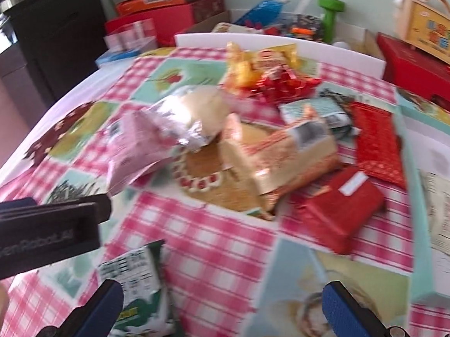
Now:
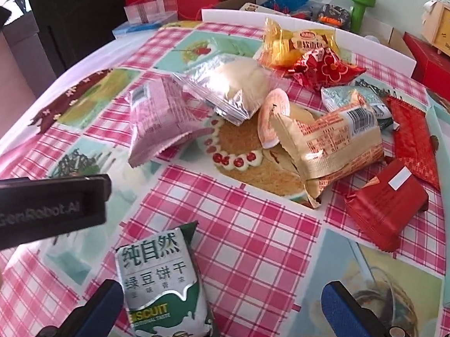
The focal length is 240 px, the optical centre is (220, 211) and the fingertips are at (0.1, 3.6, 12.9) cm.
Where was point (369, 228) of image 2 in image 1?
[322, 234]
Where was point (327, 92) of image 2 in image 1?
[285, 108]
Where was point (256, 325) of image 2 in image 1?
[217, 326]
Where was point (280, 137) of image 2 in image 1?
[232, 160]
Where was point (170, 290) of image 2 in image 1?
[138, 297]
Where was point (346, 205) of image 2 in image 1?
[299, 215]
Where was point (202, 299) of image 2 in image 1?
[165, 303]
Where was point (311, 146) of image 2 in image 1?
[257, 165]
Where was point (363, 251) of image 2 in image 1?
[319, 256]
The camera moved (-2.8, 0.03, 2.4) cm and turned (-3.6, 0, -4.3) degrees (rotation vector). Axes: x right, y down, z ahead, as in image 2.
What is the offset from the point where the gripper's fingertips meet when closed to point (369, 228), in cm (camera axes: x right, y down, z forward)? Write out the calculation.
In image 1: (322, 234)
Lens distortion: too large to triangulate
Depth by eye ≈ 13.8 cm
Right of the camera ≈ 10.0 cm
Down from the camera ≈ 1.1 cm
Offset = (right, down, depth) − fingertips = (10.0, 1.1, 13.8) − (0.1, 3.6, 12.9) = (9.9, -2.5, 0.9) cm
If I closed now, would that point be between the fingertips? no
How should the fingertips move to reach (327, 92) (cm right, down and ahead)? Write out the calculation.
In image 1: (285, 108)
Lens distortion: too large to triangulate
Depth by eye ≈ 19.8 cm
Right of the camera ≈ 10.5 cm
Down from the camera ≈ -11.8 cm
Offset = (right, down, depth) − fingertips = (10.5, -11.8, 19.8) − (0.1, 3.6, 12.9) = (10.4, -15.4, 6.9) cm
If I closed now, would that point be between the fingertips? no
